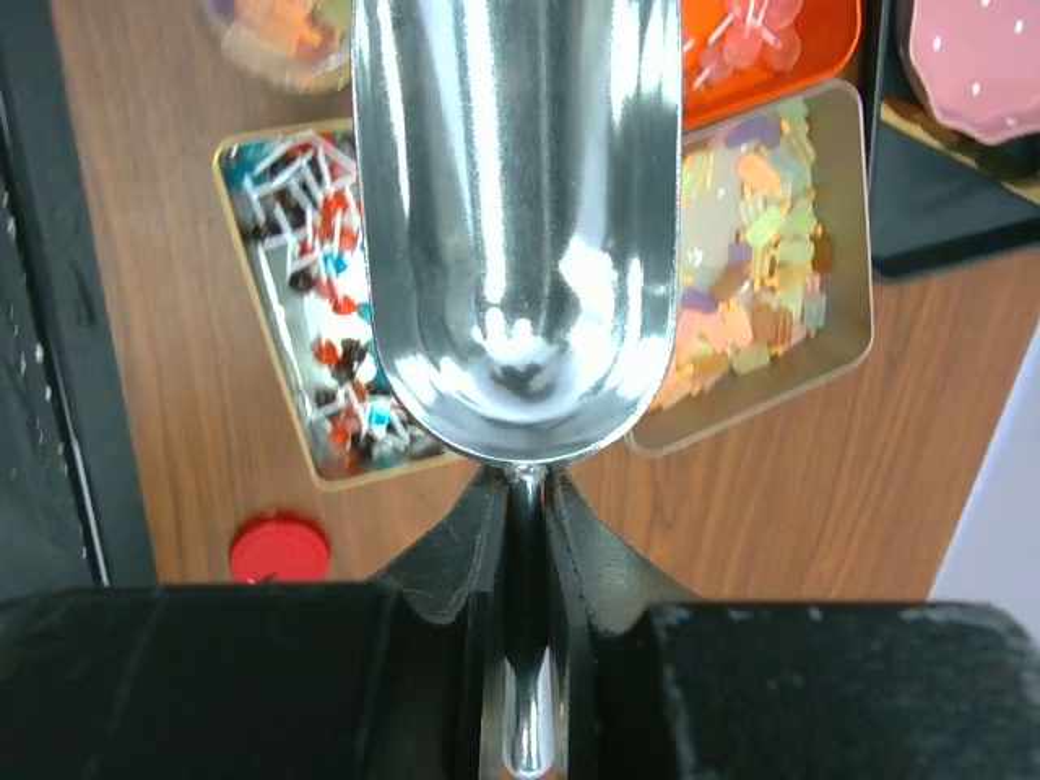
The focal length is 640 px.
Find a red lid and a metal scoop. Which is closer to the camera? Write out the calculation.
Red lid: pixel (280, 545), depth ≈ 41.6 cm
Metal scoop: pixel (517, 122), depth ≈ 9.9 cm
Compare the depths: 9.9 < 41.6
Closer to the camera: metal scoop
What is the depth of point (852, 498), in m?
0.570
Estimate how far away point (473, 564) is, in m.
0.090
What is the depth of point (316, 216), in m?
0.344
